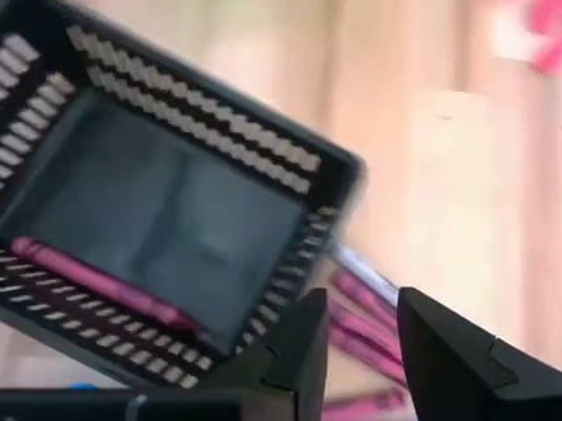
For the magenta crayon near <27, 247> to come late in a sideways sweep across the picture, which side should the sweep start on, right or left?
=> right
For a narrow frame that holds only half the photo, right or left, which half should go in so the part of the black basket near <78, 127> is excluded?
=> right
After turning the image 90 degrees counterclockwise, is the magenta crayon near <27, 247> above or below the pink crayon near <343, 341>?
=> below
